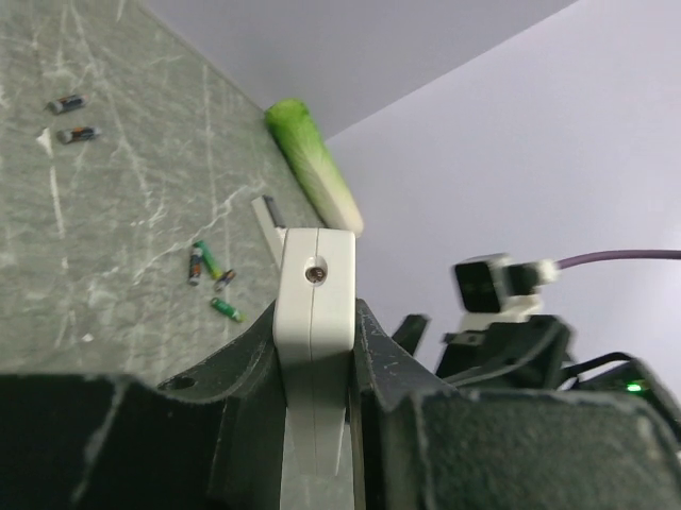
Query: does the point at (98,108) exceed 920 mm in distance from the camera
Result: No
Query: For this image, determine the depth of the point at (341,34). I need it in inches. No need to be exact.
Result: 28 in
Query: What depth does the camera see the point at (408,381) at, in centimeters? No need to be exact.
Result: 8 cm
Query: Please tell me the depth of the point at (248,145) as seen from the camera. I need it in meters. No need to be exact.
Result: 0.68 m
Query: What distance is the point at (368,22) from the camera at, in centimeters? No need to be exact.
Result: 72 cm
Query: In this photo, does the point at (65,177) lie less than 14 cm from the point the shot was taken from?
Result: No
